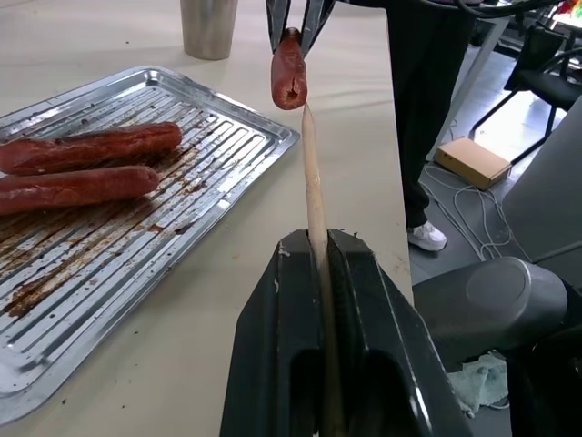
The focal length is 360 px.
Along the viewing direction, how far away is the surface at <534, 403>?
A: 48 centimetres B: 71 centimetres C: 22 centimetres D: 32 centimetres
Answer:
D
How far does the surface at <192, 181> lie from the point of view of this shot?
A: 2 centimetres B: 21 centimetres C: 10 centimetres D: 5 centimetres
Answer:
B
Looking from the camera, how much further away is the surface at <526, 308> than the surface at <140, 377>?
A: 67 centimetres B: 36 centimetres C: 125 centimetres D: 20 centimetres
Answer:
D
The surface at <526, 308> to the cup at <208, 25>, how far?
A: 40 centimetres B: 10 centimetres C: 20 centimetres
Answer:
A
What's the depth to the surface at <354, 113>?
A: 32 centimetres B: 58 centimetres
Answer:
A
